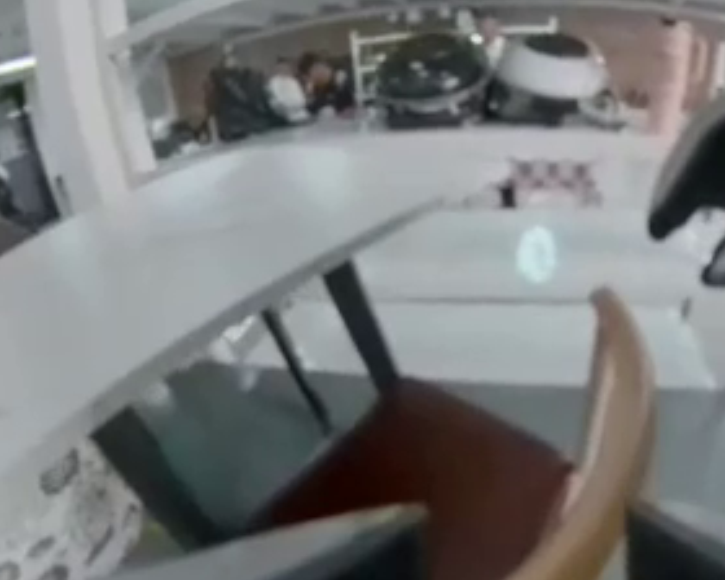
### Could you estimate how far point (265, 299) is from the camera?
30 cm

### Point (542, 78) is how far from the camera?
77 cm

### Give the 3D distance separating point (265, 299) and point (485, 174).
31 cm

